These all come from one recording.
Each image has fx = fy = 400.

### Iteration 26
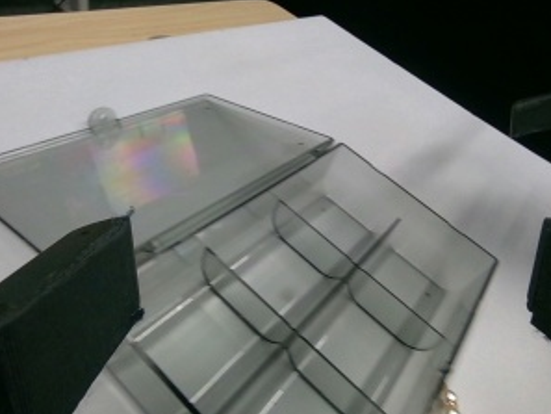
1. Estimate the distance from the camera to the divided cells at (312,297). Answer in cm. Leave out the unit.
23.1
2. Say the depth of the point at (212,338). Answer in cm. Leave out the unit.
19.8
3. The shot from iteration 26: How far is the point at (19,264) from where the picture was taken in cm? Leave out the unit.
19.7
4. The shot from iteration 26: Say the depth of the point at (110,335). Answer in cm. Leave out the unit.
7.7

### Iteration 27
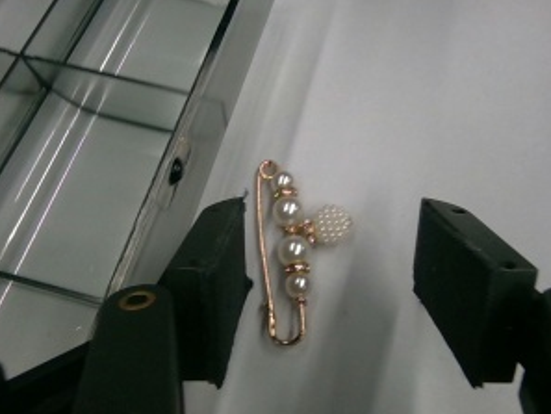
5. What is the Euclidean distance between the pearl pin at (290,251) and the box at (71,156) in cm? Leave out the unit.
8.0

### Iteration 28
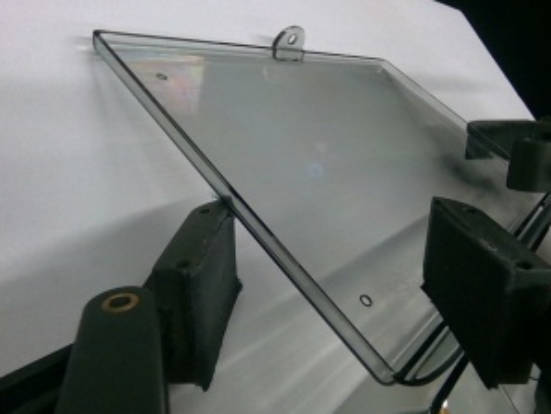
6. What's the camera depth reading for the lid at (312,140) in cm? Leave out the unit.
17.1
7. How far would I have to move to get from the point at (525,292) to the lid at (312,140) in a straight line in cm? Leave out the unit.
11.8

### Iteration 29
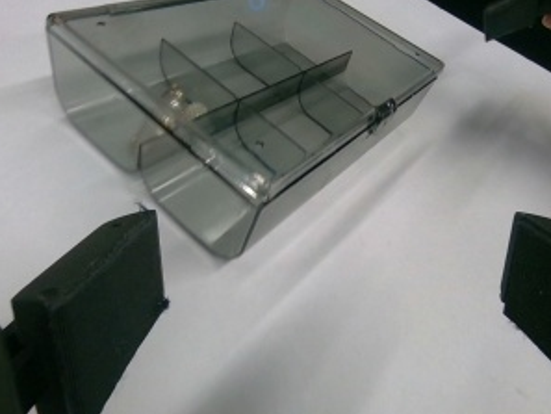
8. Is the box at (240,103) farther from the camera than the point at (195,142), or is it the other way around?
box at (240,103)
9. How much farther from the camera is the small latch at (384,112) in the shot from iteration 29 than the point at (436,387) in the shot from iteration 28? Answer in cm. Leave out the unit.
14.0
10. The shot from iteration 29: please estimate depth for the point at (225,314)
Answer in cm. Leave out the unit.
16.3
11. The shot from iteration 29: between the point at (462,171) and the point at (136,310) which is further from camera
point at (462,171)
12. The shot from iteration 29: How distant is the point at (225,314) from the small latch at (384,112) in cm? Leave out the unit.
13.1
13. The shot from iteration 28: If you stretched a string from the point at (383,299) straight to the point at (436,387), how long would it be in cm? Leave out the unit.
7.0
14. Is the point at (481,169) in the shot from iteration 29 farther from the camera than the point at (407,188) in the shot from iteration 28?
Yes
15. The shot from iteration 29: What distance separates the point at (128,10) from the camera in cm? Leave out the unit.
20.0
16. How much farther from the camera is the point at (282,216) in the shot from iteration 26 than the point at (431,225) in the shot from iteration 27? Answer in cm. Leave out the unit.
18.1
